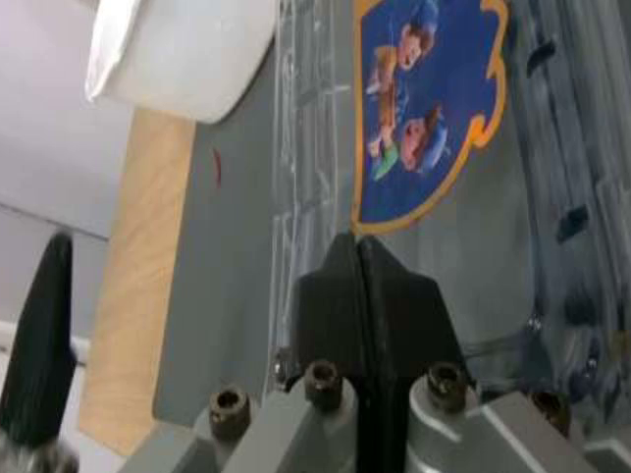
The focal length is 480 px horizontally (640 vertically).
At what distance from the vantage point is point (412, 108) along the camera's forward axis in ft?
0.493

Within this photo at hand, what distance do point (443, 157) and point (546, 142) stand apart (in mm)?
28

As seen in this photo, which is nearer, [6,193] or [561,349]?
[561,349]

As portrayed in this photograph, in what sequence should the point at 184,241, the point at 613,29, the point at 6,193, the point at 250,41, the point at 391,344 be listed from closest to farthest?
the point at 391,344 < the point at 613,29 < the point at 250,41 < the point at 184,241 < the point at 6,193

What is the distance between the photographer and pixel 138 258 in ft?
1.638

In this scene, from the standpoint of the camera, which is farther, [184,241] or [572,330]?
[184,241]

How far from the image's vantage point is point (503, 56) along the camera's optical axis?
13.1 centimetres

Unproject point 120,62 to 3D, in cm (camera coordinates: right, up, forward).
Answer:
(-11.9, 8.0, 28.8)

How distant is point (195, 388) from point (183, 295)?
73 mm

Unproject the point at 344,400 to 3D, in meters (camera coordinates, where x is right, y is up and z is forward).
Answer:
(0.006, -0.024, 0.091)

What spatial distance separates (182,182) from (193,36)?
0.155 meters

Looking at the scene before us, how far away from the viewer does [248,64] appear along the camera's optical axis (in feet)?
1.055

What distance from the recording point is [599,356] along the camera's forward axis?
0.113m

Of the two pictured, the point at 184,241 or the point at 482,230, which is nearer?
the point at 482,230

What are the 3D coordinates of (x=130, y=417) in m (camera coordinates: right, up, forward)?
(-0.164, -0.120, 0.413)

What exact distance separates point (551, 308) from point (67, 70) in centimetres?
80.2

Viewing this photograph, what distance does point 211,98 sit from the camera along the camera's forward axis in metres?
0.335

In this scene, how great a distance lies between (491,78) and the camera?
131 mm

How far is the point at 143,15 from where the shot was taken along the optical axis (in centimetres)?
27.1

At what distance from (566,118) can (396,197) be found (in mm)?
51

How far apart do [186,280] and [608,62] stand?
303 millimetres

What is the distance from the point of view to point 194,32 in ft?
0.955

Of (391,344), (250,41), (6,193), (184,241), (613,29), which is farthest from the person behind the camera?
(6,193)
